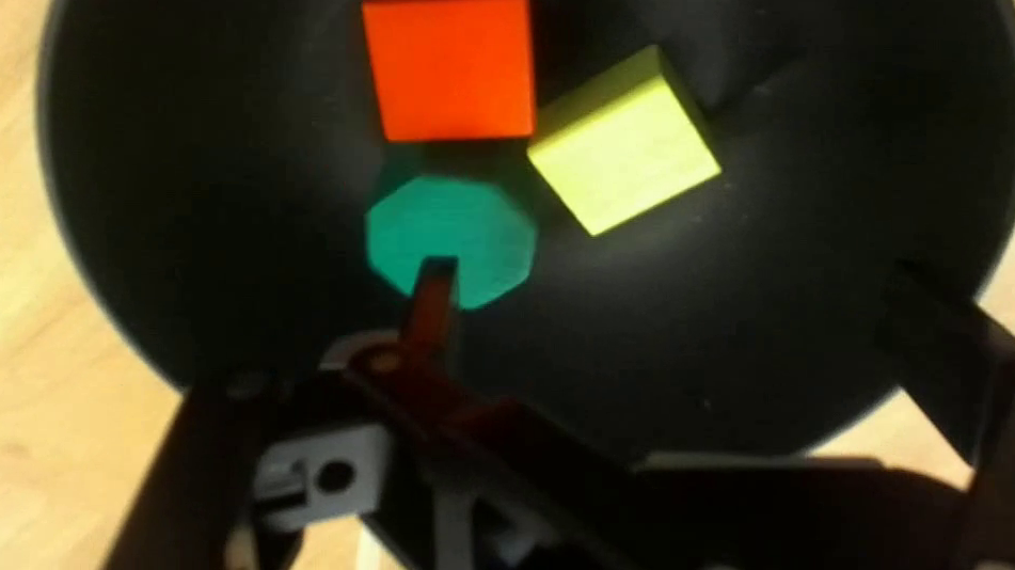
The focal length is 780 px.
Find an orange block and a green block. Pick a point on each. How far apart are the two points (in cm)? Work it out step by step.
Orange block: at (447, 6), depth ~ 14.9 cm
Green block: at (453, 207), depth ~ 17.1 cm
Gap across the image ~ 3.9 cm
Depth gap = 17.1 - 14.9 = 2.2 cm
Straight-line distance = sqrt(gap across the image**2 + depth gap**2) = sqrt(3.9**2 + 2.2**2) = 4.5 cm
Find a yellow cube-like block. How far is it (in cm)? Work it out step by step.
Pixel: (618, 151)
Opposite edges: (550, 184), (692, 105)
Apparent size = sqrt((692 - 550)**2 + (184 - 105)**2) = 162 px
True size ~ 3.6 cm
Distance from the camera = focal length * true size / apparent size = 780 * 3.6 / 162 = 17.3 cm
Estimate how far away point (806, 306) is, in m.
0.195
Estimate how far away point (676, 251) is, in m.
0.209
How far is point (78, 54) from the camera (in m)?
0.161
